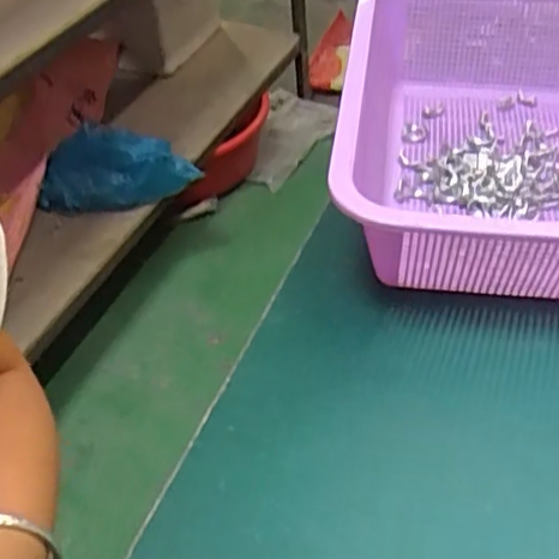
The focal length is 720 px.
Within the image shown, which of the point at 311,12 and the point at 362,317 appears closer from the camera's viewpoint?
the point at 362,317

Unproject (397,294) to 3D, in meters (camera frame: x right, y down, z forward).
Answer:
(0.071, 0.009, 0.434)

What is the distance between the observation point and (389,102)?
1.933ft

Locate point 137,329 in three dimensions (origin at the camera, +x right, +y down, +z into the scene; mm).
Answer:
(-270, 95, 1383)

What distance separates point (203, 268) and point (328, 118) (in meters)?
0.503

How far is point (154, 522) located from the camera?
0.334 m

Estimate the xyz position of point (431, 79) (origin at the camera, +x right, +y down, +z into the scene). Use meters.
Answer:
(0.120, -0.157, 0.573)

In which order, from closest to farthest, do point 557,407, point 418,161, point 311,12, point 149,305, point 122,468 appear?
1. point 557,407
2. point 418,161
3. point 122,468
4. point 149,305
5. point 311,12

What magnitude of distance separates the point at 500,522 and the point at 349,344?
0.127 meters

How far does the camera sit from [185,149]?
150.5cm

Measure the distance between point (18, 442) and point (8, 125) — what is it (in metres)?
1.194

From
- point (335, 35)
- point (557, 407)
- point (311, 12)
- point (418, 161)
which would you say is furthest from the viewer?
point (311, 12)

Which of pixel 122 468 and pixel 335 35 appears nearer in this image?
pixel 122 468

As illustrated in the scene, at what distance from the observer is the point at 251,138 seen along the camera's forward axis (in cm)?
162.1

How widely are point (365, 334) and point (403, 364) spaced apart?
2.9cm

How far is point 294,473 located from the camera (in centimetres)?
35.3

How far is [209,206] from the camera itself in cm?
159.9

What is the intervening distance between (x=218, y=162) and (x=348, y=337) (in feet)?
3.883

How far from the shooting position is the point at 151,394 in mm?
1282

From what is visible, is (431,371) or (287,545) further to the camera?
(431,371)

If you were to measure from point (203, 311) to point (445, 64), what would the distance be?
3.028 ft

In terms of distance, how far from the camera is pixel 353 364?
0.401 m

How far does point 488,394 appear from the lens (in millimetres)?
384
